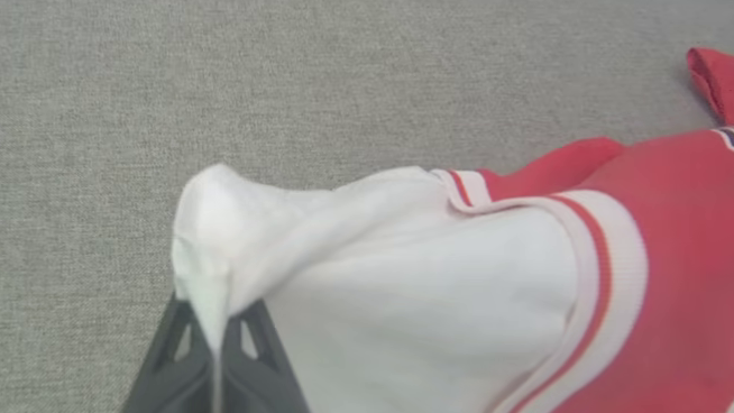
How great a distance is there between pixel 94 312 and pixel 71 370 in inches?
0.78

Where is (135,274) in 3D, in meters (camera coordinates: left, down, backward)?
(0.076, 0.022, -0.171)

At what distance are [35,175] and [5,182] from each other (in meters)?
0.011

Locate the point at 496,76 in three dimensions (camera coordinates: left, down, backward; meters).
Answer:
(-0.057, -0.059, -0.276)

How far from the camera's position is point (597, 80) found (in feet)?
0.964

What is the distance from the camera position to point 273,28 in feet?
0.857

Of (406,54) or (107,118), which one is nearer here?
(107,118)

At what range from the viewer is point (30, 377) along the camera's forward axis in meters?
0.143

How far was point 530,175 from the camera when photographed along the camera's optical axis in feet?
0.774

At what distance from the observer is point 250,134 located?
0.218m

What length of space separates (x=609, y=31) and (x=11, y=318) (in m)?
0.317

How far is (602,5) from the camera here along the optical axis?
13.49 inches

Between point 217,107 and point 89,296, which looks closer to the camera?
point 89,296

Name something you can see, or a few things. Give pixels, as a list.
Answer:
- pinched sleeve [406,310]

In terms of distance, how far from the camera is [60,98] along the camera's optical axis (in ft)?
0.670

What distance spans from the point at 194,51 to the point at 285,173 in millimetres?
78

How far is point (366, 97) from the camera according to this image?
9.73 inches

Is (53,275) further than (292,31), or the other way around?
(292,31)
